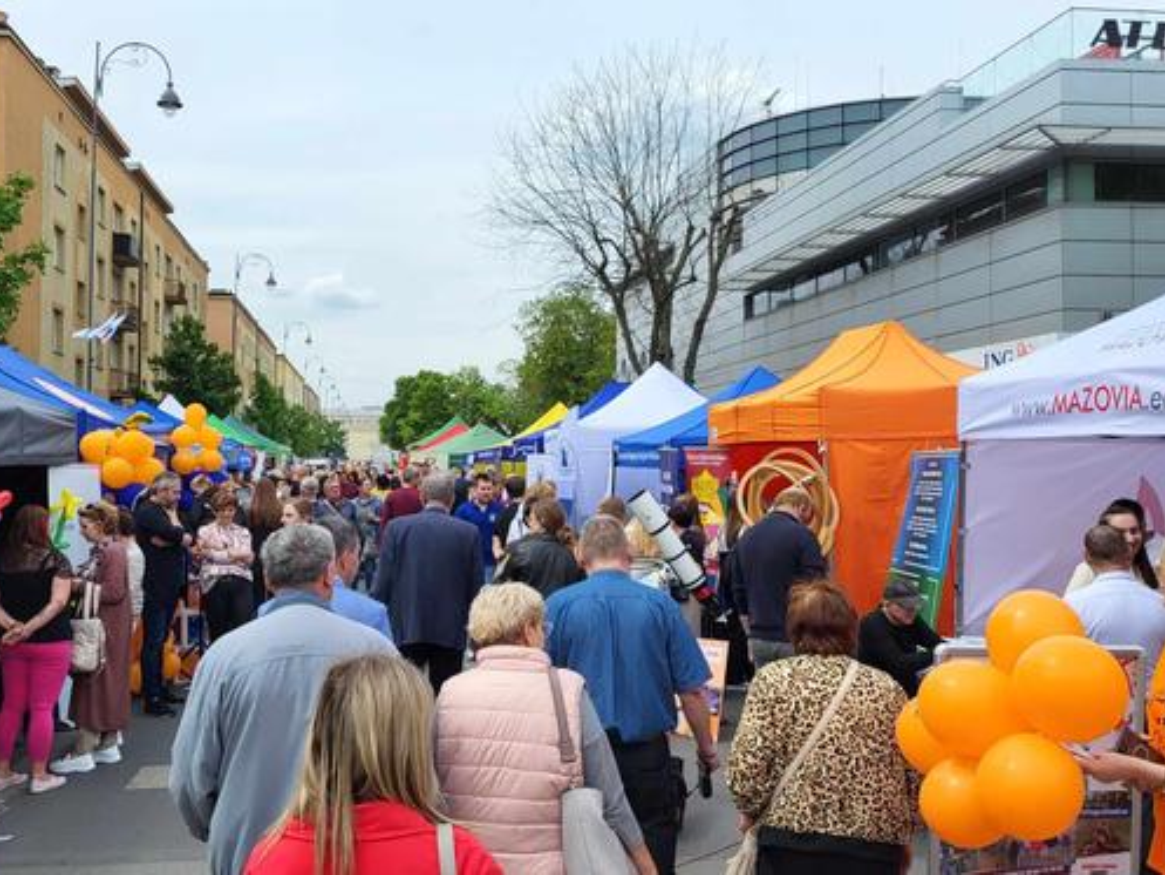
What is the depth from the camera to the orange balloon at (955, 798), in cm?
310.7
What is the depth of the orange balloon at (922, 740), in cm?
322.3
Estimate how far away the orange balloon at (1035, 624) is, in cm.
315.0
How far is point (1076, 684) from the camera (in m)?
2.852
